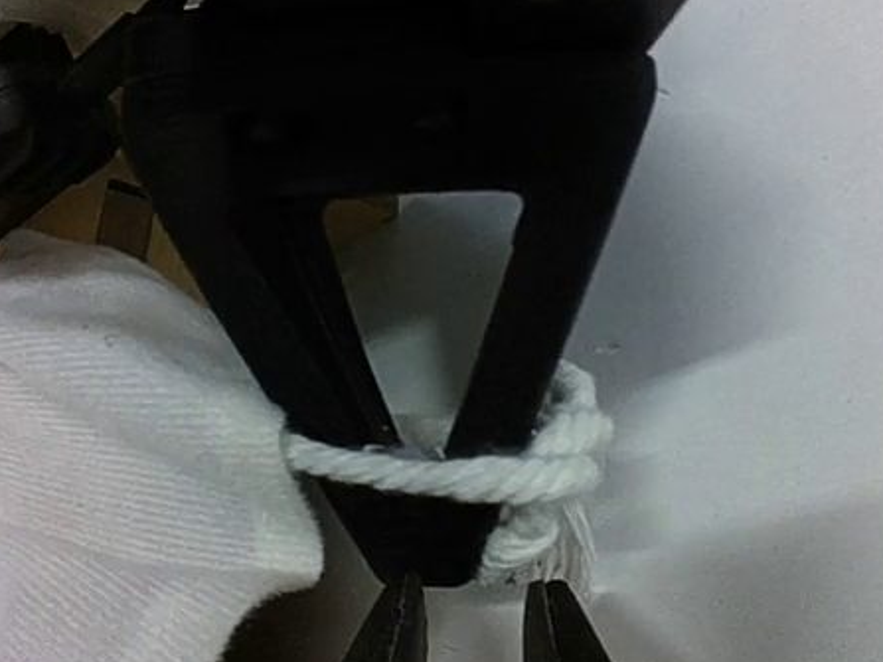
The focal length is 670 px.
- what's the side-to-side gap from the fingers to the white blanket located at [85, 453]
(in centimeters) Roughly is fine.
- Left: 6 centimeters.
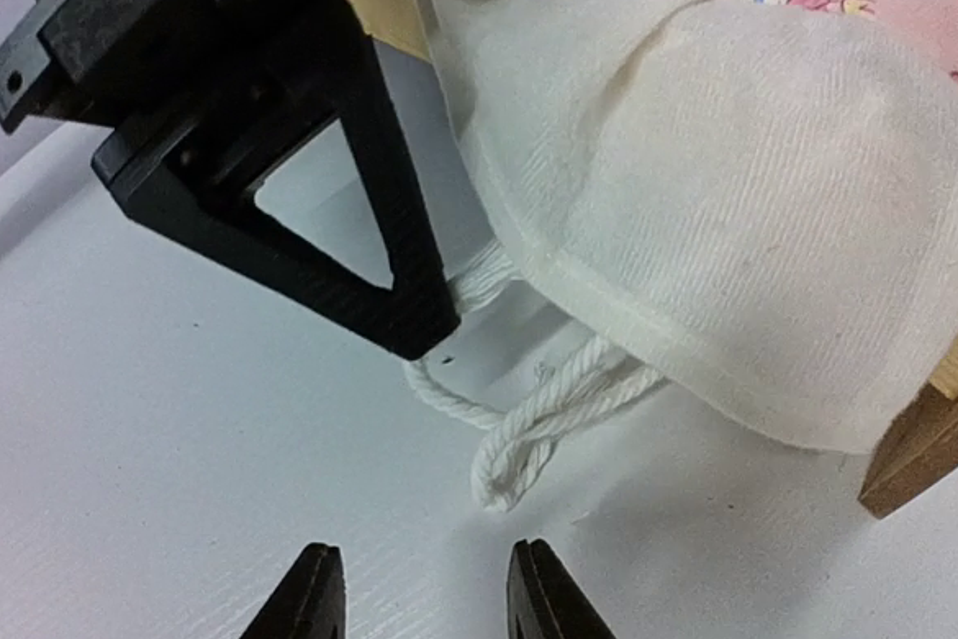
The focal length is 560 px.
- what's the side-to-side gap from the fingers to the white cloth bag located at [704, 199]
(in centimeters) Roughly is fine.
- Right: 5 centimeters.
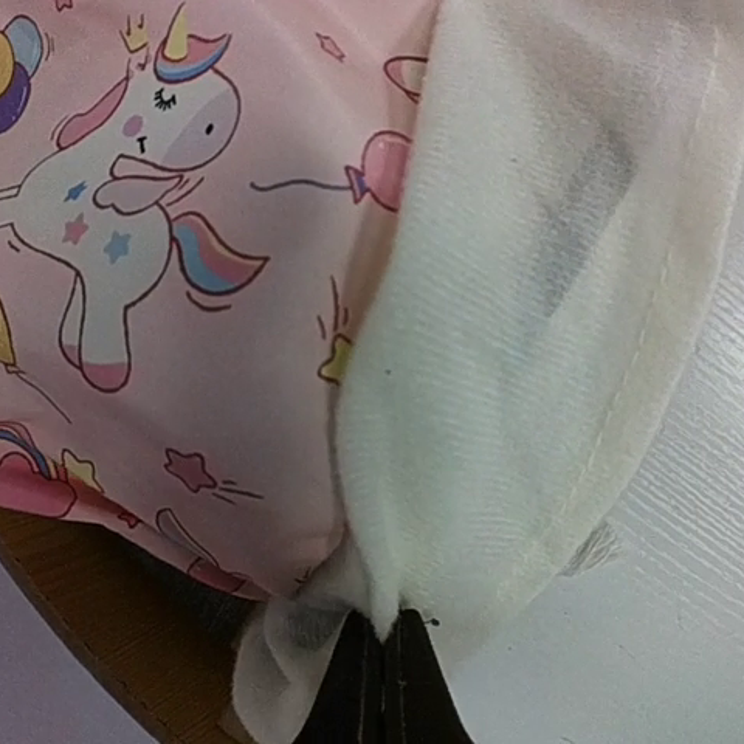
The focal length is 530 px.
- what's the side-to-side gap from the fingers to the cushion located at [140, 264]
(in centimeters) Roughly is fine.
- Left: 6 centimeters.
